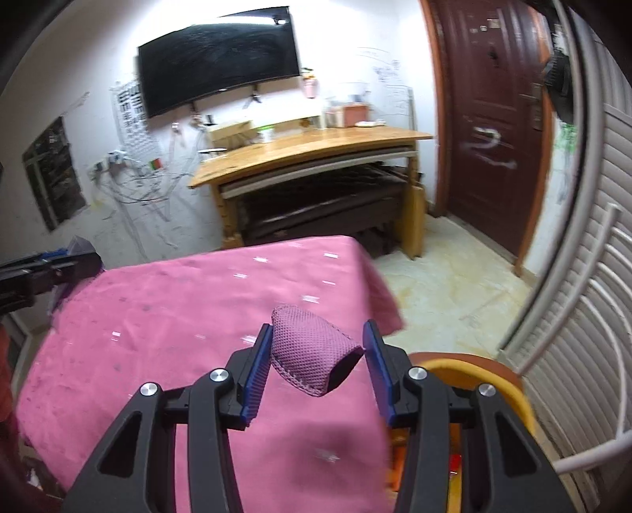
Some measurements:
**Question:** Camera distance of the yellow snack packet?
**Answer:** Not found

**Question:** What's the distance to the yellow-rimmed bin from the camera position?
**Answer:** 0.214 m

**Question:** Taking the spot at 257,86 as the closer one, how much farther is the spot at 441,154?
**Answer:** 0.317 m

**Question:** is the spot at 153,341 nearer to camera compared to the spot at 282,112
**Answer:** Yes

